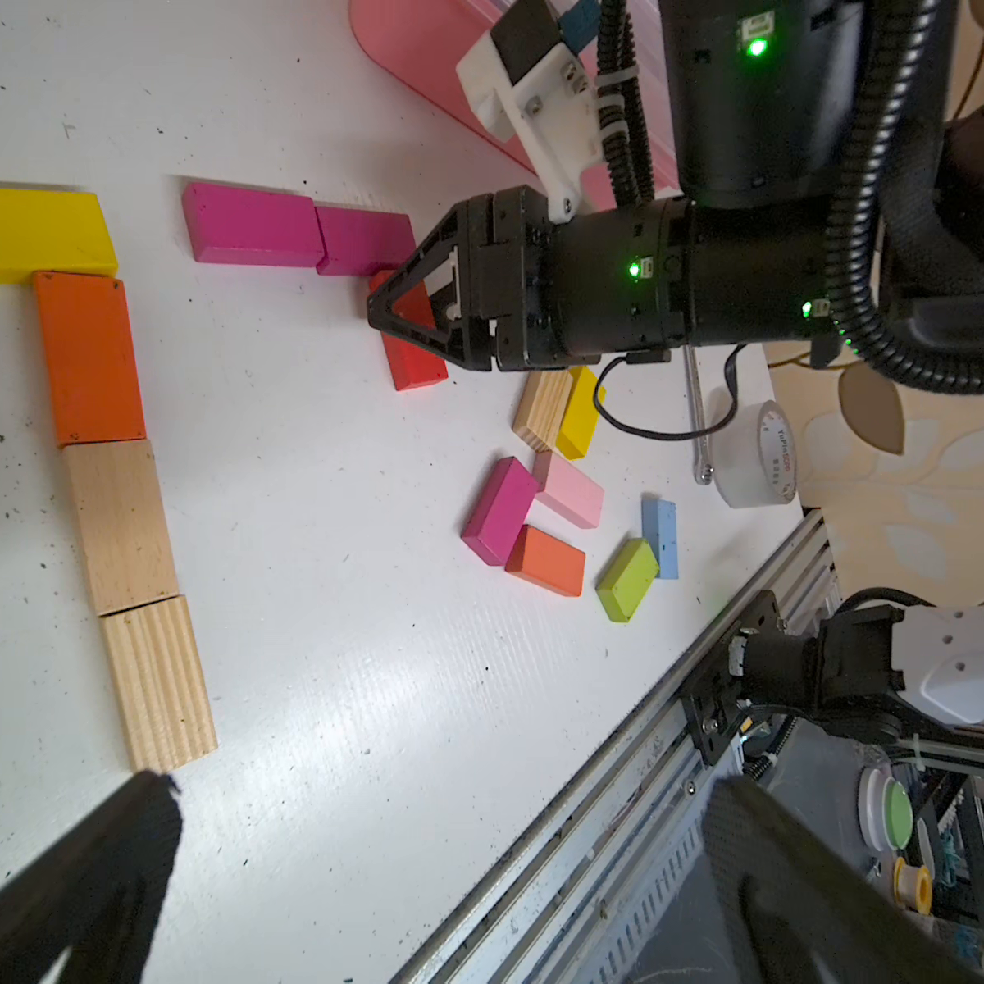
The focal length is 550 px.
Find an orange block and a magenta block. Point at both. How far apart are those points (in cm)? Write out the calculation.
Orange block: pixel (84, 316), depth ~ 20.7 cm
Magenta block: pixel (248, 227), depth ~ 25.2 cm
Offset in the image plane ~ 6.9 cm
Depth offset = 25.2 - 20.7 = 4.5 cm
Straight-line distance = sqrt(offset in the image plane**2 + depth offset**2) = sqrt(6.9**2 + 4.5**2) = 8.2 cm
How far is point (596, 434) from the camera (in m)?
0.421
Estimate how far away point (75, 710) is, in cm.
20.3
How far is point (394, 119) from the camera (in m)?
0.334
